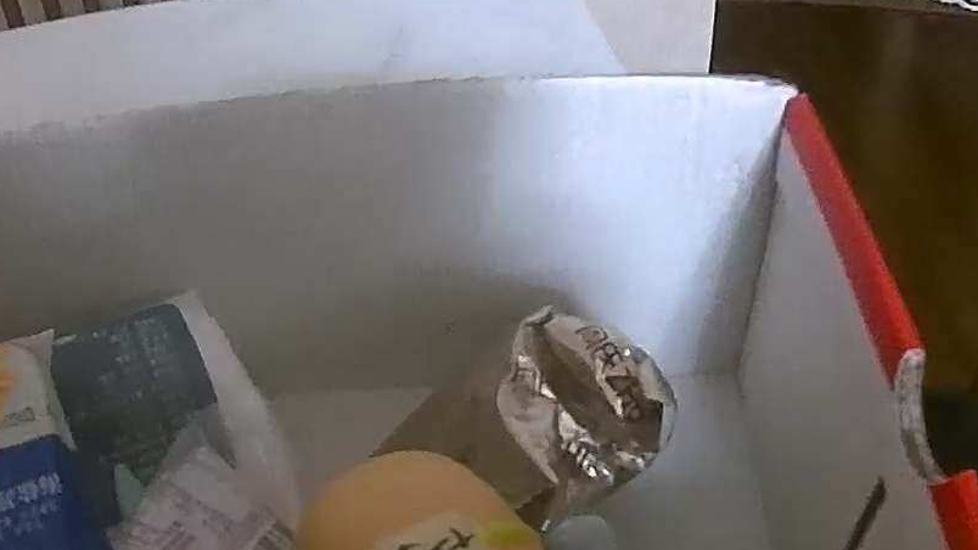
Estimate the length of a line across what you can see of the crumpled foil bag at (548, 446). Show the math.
True size ~ 4.3 cm
Edges: (478, 360), (595, 503)
Apparent size = sqrt((595 - 478)**2 + (503 - 360)**2) = 185 px
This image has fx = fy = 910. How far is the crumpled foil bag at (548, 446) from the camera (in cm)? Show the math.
Distance from the camera = focal length * true size / apparent size = 910 * 4.3 / 185 = 21.2 cm
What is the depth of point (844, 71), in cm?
187.2
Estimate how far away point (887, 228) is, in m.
1.517
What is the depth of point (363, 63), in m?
0.443
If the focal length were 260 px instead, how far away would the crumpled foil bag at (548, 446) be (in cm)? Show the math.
Distance from the camera = focal length * true size / apparent size = 260 * 4.3 / 185 = 6.0 cm
